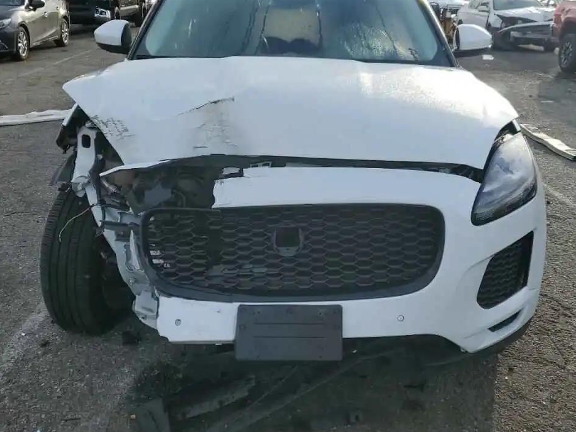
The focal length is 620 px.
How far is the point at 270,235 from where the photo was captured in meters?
2.06

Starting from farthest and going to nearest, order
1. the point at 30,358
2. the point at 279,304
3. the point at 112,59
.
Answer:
the point at 112,59, the point at 30,358, the point at 279,304

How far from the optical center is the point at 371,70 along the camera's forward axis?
281 cm

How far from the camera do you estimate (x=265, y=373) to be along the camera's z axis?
2.48m

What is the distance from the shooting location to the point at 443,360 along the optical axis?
2155 millimetres

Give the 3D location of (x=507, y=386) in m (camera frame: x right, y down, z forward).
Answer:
(0.93, 0.72, 2.65)

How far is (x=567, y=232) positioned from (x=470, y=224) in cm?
269

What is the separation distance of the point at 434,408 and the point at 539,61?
14341mm

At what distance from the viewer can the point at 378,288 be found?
2.07 metres

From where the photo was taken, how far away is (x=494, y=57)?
15.4m

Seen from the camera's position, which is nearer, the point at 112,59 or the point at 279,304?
the point at 279,304

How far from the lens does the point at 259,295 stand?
207 centimetres

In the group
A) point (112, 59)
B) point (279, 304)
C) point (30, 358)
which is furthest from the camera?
point (112, 59)

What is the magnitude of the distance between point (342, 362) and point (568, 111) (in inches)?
316

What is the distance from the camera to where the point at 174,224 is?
6.91 feet

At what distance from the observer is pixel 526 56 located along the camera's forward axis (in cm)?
1604

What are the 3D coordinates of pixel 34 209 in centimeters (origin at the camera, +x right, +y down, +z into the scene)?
(-183, -5, 451)

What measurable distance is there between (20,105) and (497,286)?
7439 millimetres

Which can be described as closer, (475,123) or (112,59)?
(475,123)

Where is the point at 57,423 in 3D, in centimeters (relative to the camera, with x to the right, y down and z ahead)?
(-87, 78, 240)

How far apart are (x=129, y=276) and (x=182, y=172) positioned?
48 centimetres

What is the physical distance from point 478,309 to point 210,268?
92cm
